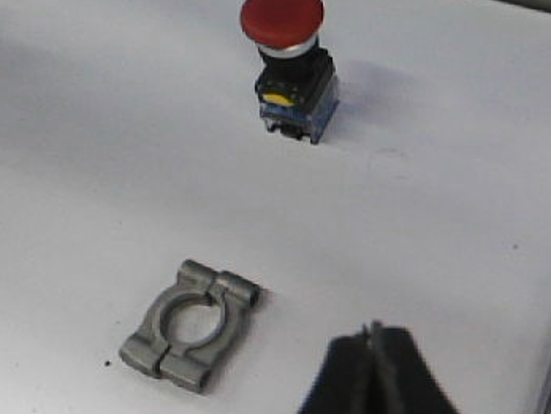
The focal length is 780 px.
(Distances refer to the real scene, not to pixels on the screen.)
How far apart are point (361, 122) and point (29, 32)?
214mm

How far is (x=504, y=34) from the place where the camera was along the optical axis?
42.5cm

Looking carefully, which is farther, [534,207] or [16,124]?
[16,124]

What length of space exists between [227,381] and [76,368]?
6.8 centimetres

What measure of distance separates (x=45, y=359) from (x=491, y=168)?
0.226 metres

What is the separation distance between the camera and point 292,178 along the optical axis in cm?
39.5

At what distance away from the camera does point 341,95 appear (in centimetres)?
41.9

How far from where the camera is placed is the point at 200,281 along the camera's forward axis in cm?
35.8

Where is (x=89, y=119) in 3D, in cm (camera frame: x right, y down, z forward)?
(-10.0, -4.8, 43.7)

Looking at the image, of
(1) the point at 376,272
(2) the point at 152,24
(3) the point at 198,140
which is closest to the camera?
(1) the point at 376,272

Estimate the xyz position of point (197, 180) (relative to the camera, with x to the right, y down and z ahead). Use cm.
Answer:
(-4.0, -1.4, 40.4)

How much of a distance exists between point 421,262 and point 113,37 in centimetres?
23.4

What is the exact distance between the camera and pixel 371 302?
0.352 metres

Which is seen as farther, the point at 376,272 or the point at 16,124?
the point at 16,124

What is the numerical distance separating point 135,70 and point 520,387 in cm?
27.1

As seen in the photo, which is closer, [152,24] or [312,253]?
[312,253]

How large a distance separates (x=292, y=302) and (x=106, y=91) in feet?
0.568

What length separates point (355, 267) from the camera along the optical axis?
362 mm

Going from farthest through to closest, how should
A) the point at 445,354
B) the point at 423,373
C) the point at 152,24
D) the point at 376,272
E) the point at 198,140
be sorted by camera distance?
the point at 152,24 > the point at 198,140 > the point at 376,272 > the point at 445,354 > the point at 423,373

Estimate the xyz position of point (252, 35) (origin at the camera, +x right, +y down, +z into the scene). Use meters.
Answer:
(-0.010, -0.076, 0.349)

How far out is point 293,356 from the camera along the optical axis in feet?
1.129

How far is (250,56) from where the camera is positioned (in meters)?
0.445

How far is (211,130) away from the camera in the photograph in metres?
0.420
